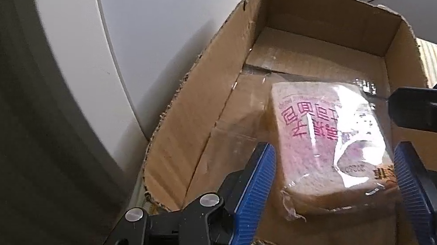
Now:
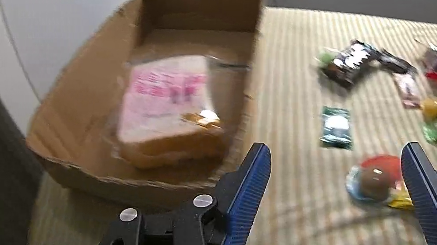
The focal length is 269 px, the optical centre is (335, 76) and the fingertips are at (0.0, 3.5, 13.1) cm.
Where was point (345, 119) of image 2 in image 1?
out of view
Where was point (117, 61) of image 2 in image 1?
[234, 63]
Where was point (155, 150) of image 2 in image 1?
[330, 203]
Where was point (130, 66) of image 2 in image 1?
[253, 75]
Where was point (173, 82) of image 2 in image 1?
[337, 118]
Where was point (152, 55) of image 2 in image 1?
[273, 62]
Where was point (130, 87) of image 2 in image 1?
[280, 114]
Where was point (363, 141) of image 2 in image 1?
out of view
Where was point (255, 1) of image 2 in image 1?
[393, 27]
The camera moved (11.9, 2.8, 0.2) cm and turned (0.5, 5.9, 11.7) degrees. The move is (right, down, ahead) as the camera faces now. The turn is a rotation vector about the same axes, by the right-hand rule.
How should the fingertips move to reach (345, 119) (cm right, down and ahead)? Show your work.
Same point in image 1: out of view, so can't triangulate
Depth by eye ≈ 24.5 cm
Right of the camera = (x - centre x) × depth / focal length = (345 - 335) × 24.5 / 269 = 0.9 cm
Down from the camera = (y - centre y) × depth / focal length = (119 - 76) × 24.5 / 269 = 3.9 cm
Offset = (right, down, depth) - fingertips = (0.9, 3.9, 24.5) - (0.0, 3.5, 13.1) = (0.9, 0.4, 11.4) cm
Would closing now pinch that exact spot? no
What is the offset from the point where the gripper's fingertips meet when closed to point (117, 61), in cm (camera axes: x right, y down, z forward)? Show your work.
Same point in image 1: (234, 63)
Lens distortion: too large to triangulate
Depth by eye ≈ 21.9 cm
Right of the camera ≈ -23.6 cm
Down from the camera ≈ -1.6 cm
Offset = (right, down, depth) - fingertips = (-23.6, -1.6, 21.9) - (0.0, 3.5, 13.1) = (-23.6, -5.1, 8.8) cm
Would closing now pinch that exact spot? no
